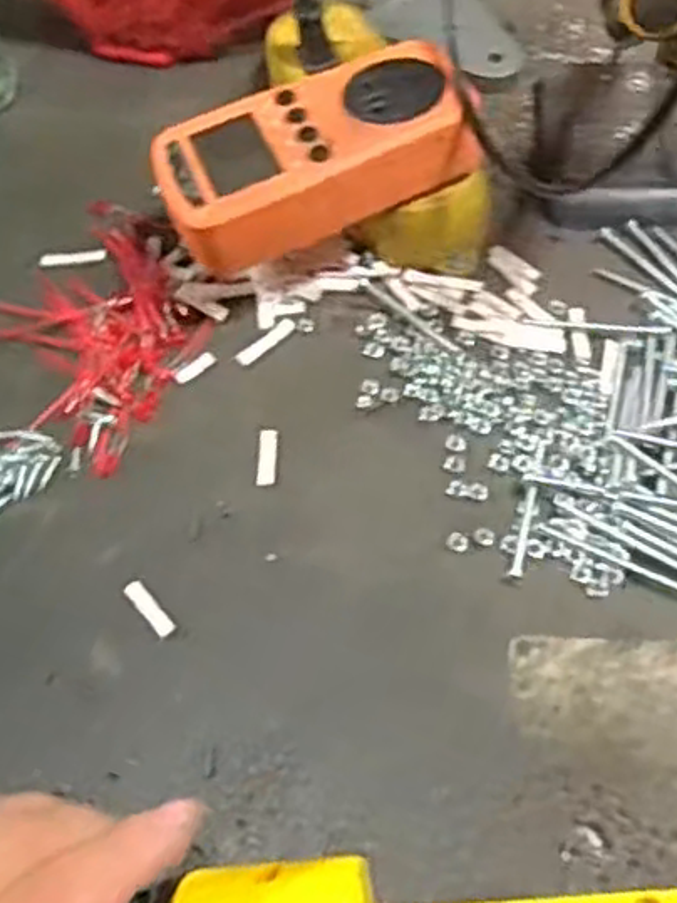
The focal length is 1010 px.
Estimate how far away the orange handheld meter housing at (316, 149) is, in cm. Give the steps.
Opposite edges: (166, 214), (459, 103)
True size ≈ 12.6 cm
Size in pixels = √((459 − 166)² + (214 − 103)²) = 313 px
Depth = focal length × true size / size in pixels = 1010 × 12.6 / 313 = 40.7 cm
